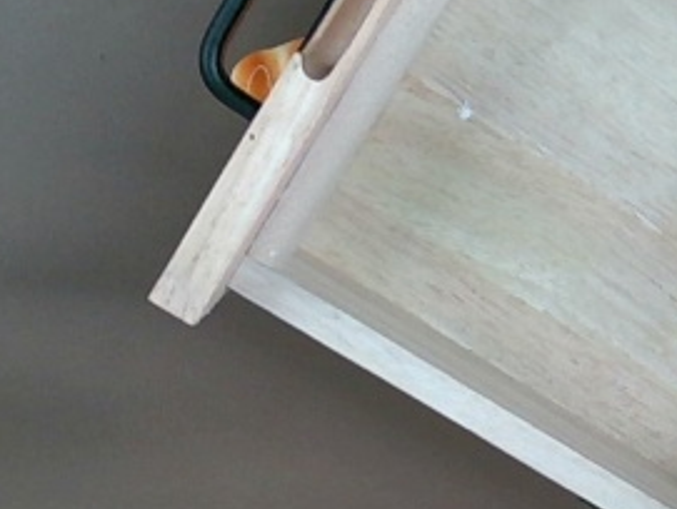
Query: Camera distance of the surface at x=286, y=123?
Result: 29.7cm.
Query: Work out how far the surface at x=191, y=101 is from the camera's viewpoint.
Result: 59.6cm.
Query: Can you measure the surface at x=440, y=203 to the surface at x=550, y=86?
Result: 6.5cm.
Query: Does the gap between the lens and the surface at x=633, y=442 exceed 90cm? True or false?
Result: False.
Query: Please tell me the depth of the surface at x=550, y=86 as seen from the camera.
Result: 38.9cm.
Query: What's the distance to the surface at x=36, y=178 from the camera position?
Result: 60.8cm.
